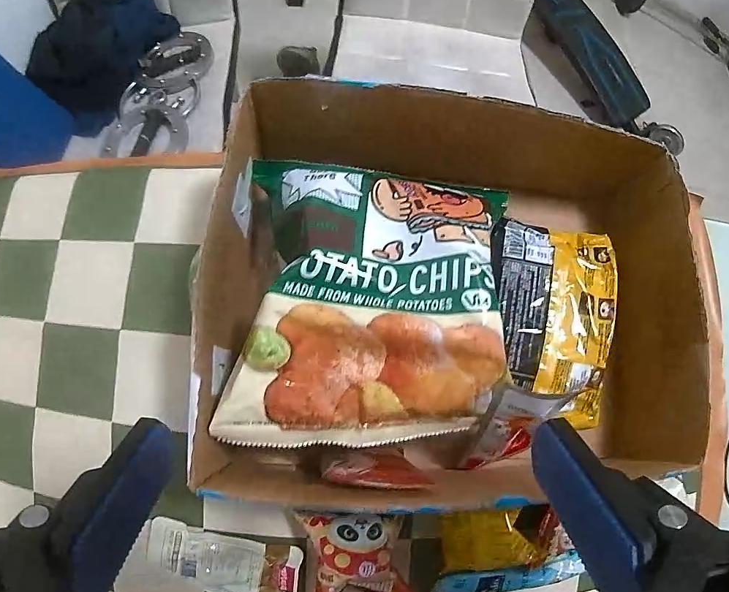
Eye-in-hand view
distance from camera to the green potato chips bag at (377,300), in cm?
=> 23.8
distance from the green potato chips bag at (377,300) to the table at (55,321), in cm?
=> 27.2
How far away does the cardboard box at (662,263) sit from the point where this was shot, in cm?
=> 30.0
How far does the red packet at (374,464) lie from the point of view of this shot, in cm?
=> 25.1
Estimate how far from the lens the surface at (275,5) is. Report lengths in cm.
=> 130.5
